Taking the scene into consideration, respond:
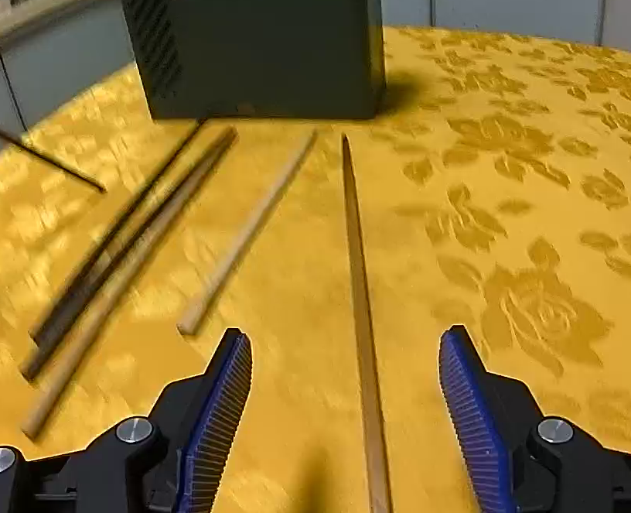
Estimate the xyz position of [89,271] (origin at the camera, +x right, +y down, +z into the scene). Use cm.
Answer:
(-13.1, 1.1, 25.5)

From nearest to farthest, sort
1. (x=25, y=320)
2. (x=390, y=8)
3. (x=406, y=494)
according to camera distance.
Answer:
1. (x=406, y=494)
2. (x=25, y=320)
3. (x=390, y=8)

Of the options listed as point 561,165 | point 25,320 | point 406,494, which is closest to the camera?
point 406,494

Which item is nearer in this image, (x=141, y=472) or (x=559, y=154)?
(x=141, y=472)

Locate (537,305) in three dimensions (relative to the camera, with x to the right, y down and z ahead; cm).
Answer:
(10.1, 2.4, 20.1)

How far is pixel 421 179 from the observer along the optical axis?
290 mm

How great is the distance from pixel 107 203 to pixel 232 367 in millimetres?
251

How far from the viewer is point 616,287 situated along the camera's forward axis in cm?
20.0

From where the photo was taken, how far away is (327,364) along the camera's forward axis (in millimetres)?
194

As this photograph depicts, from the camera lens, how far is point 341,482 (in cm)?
15.4

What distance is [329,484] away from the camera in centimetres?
15.3

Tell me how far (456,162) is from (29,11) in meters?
0.98

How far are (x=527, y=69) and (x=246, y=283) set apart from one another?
373 millimetres

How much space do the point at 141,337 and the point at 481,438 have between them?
6.86 inches

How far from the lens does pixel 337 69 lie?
0.33 metres

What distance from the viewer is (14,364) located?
206 mm

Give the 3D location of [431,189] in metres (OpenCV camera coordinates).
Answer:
(0.070, -0.040, 0.280)

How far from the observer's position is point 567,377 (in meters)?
0.17

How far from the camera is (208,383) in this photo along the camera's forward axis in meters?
0.10

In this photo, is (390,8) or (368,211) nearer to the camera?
(368,211)

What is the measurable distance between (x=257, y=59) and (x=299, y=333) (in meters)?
0.23

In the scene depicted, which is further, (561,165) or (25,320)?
(561,165)

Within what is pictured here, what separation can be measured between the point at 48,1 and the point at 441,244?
1055 millimetres
